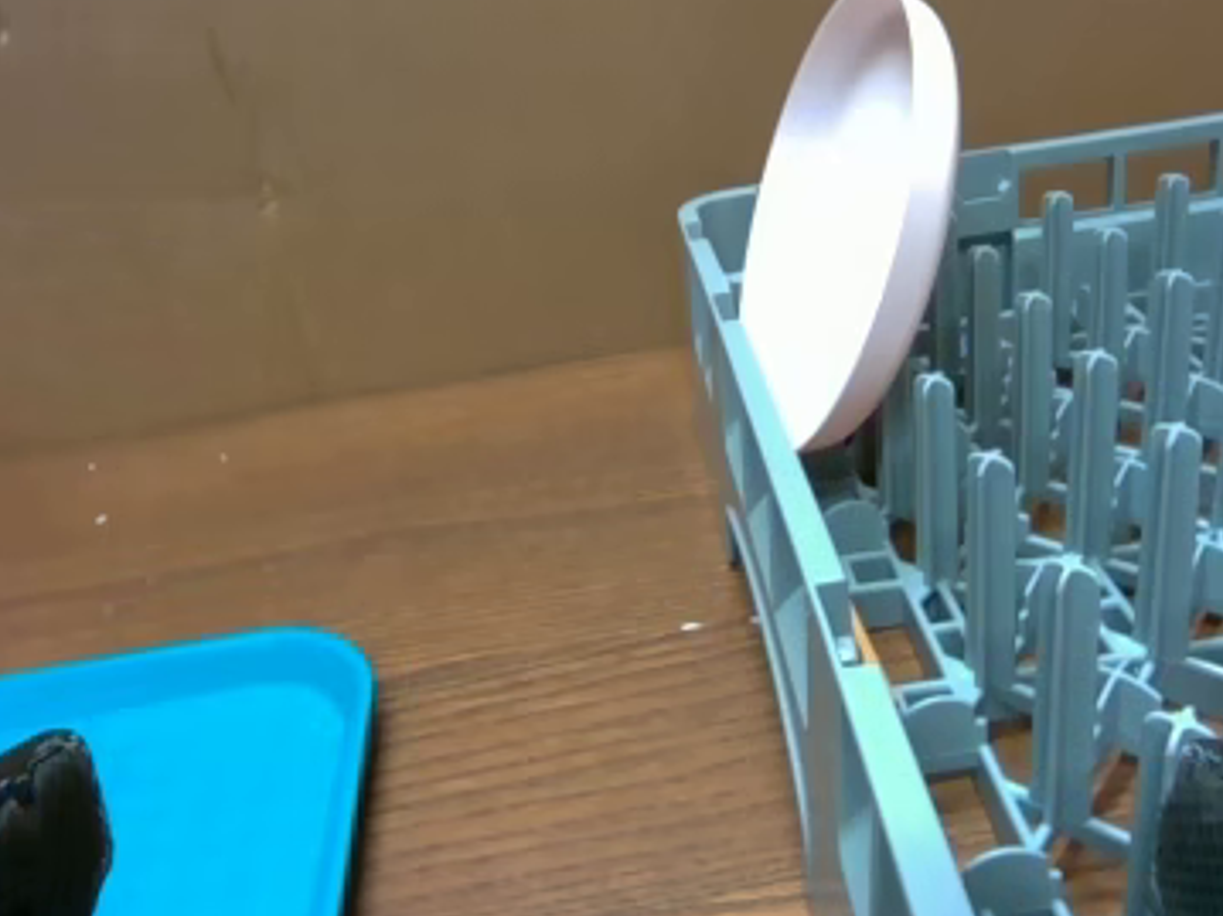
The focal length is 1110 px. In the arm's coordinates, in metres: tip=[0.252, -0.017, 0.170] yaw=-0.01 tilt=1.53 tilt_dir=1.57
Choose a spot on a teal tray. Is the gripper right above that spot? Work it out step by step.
Teal tray: pixel (223, 723)
Spot straight below the gripper: below the image
Gap right in the image ≈ -0.174 m
Gap up in the image ≈ 0.228 m
Image right, in the arm's axes = (cos(yaw), sin(yaw)) = (cos(-0.01), sin(-0.01)) = (1.000, -0.010)
Image up, in the arm's axes = (-sin(yaw), cos(yaw)) = (0.010, 1.000)
Move = gap right × image right + gap up × image up = -0.174 × (1.000, -0.010) + 0.228 × (0.010, 1.000) = (-0.172, 0.230) m
Goal = tip + move = (0.252, -0.017) + (-0.172, 0.230) = (0.080, 0.213) m
Length of the move = √((-0.172)² + 0.230²) = 0.287 m
Lined up (within 0.02 m)? 0.287 ≥ 0.02, so no
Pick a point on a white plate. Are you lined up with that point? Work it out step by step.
White plate: pixel (860, 161)
Spot straight below the gripper: below the image
Gap right in the image ≈ 0.085 m
Gap up in the image ≈ 0.380 m
Image right, in the arm's axes = (cos(yaw), sin(yaw)) = (cos(-0.01), sin(-0.01)) = (1.000, -0.010)
Image up, in the arm's axes = (-sin(yaw), cos(yaw)) = (0.010, 1.000)
Move = gap right × image right + gap up × image up = 0.085 × (1.000, -0.010) + 0.380 × (0.010, 1.000) = (0.089, 0.379) m
Goal = tip + move = (0.252, -0.017) + (0.089, 0.379) = (0.341, 0.362) m
Length of the move = √(0.089² + 0.379²) = 0.389 m
Lined up (within 0.02 m)? 0.389 ≥ 0.02, so no
